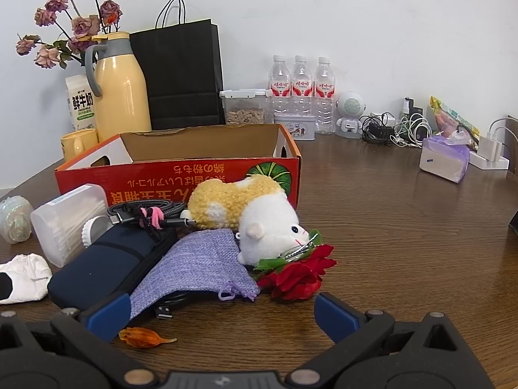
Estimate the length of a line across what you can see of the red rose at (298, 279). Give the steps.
True size ≈ 5.6 cm
Endpoints: (270, 295), (334, 260)
Size in the image = √((334 - 270)² + (295 - 260)²) = 73 px
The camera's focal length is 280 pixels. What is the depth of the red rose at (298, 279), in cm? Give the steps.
Distance from the camera = focal length · true size / size in the image = 280 · 5.6 / 73 = 21.5 cm
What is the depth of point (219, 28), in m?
0.67
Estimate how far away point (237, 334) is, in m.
0.19
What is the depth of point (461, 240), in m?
0.26
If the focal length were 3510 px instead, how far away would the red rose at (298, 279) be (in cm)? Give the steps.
Distance from the camera = focal length · true size / size in the image = 3510 · 5.6 / 73 = 269.3 cm
